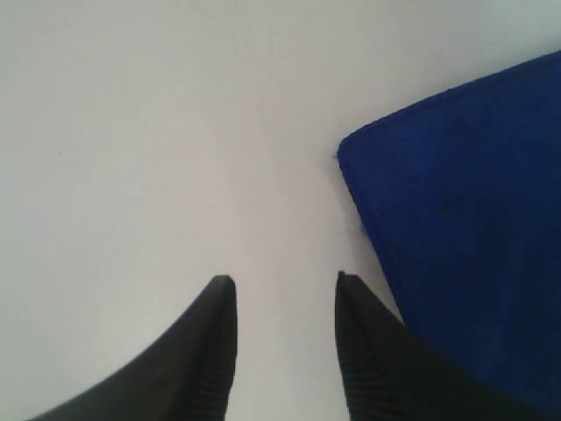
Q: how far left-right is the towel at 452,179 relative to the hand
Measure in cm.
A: Right: 7.8 cm
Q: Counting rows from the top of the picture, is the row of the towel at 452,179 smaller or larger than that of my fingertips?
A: Smaller
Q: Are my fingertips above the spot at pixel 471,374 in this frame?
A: Yes
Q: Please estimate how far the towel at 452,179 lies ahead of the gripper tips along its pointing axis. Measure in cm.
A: 8.7 cm
